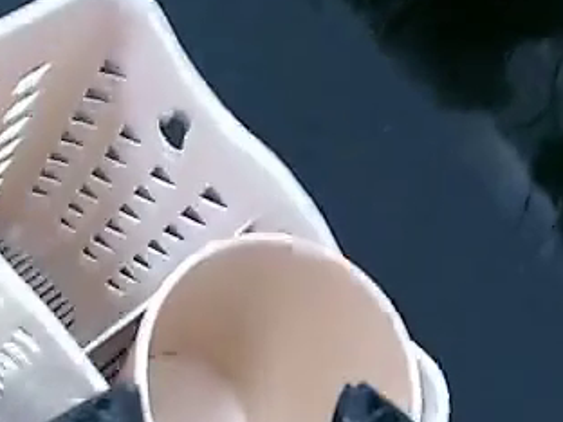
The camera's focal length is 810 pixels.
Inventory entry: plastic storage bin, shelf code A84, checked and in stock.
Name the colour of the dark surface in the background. dark navy blue
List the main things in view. a round cup-like container, pale perforated baskets, dark gripper tips, a dark surface
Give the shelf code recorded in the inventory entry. A84
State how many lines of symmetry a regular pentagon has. A regular pentagon has five lines of symmetry.
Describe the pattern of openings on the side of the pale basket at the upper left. rows of small holes
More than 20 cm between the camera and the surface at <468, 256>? yes
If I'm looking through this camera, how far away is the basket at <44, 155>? The basket at <44, 155> appears at a camera distance of 30.4 cm.
